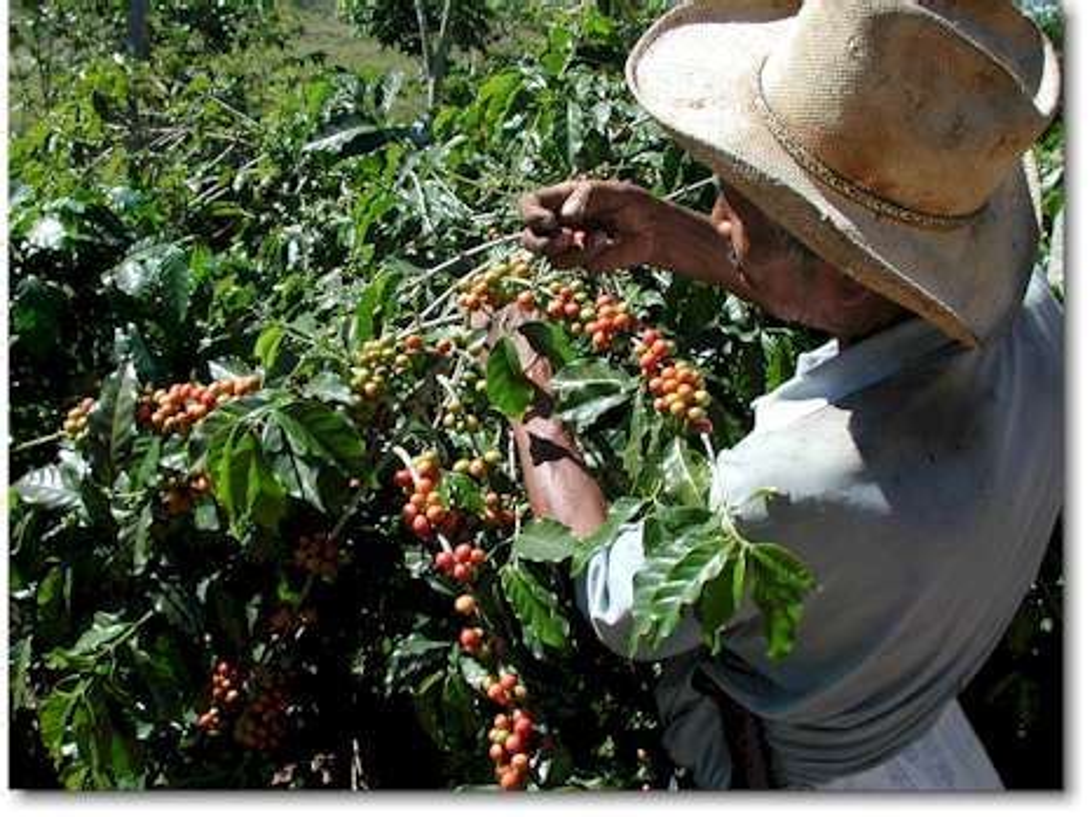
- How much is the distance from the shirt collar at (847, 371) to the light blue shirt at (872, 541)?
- Straight line: 0.5 ft.
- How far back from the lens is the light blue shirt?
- The light blue shirt sits about 6.1 ft away.
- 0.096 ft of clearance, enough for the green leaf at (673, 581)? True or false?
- False.
